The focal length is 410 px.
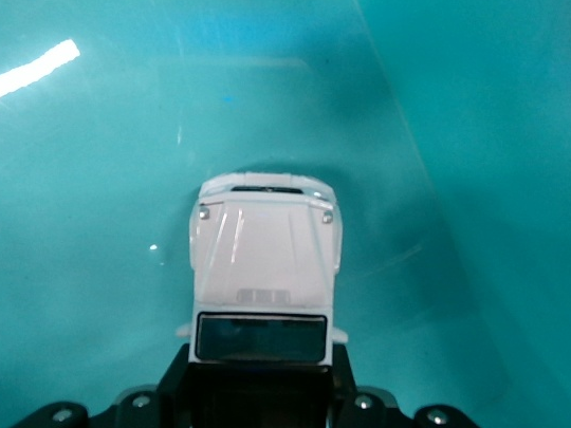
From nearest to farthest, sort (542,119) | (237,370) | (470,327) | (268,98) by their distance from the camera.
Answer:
(542,119) < (237,370) < (268,98) < (470,327)

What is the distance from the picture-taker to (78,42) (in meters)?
0.139

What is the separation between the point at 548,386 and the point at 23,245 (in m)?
0.217

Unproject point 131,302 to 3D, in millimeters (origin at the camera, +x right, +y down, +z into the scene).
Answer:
(-64, 37, 170)

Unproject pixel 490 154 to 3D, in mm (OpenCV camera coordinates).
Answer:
(60, -17, 118)

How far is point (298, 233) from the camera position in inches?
5.35

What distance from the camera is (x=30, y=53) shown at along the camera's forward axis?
0.138m

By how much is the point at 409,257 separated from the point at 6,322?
0.170 meters

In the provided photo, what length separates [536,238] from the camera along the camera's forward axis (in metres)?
0.119

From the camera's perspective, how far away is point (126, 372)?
17.9cm

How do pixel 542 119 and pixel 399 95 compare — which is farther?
pixel 399 95

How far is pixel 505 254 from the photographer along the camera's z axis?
0.462 feet

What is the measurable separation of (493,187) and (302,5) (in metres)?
0.089

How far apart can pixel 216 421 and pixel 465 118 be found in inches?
4.80

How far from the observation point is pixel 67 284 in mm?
164

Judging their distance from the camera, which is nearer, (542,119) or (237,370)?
(542,119)

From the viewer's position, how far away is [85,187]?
15.3 cm

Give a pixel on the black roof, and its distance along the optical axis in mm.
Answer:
(261, 412), 131 mm
